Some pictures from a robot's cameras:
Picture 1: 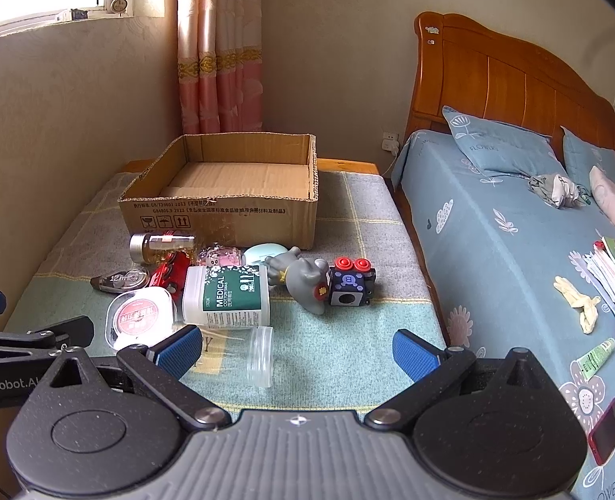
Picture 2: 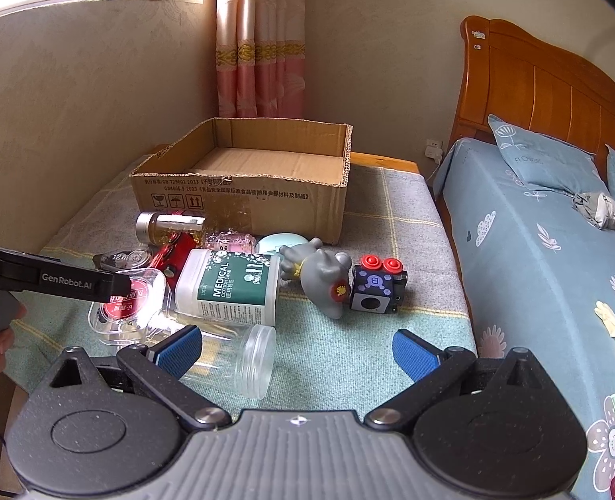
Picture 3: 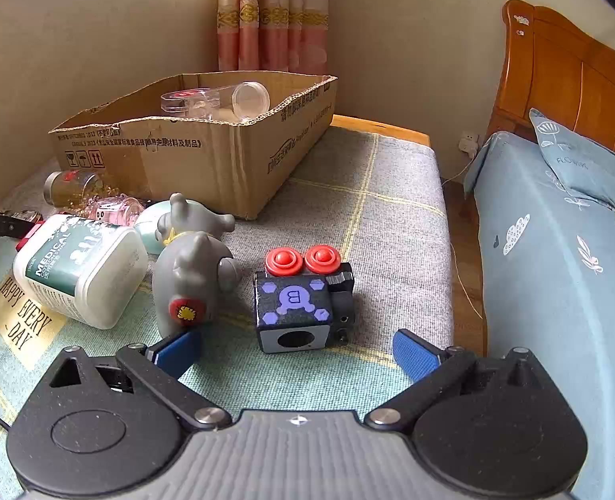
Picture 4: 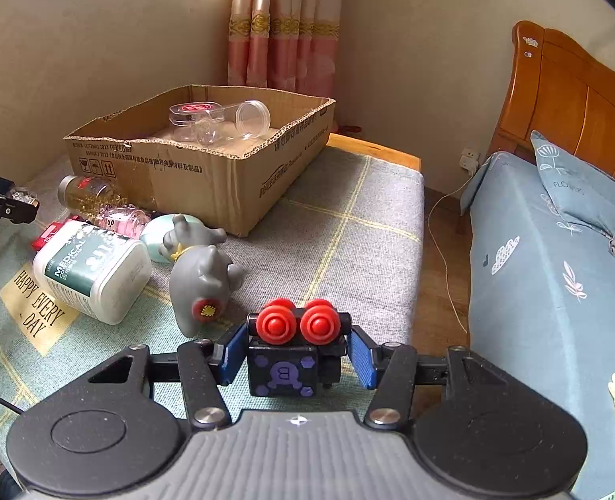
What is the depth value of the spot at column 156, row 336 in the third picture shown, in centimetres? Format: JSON {"value_cm": 14.5}
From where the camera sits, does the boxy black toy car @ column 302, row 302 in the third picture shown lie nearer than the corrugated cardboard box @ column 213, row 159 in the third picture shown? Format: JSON {"value": true}
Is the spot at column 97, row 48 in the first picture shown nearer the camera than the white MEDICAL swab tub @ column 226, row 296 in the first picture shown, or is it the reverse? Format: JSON {"value": "white MEDICAL swab tub @ column 226, row 296 in the first picture shown"}
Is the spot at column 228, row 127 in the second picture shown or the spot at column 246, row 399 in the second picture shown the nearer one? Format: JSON {"value": "spot at column 246, row 399 in the second picture shown"}
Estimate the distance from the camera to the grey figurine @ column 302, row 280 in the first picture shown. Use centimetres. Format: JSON {"value_cm": 28.4}
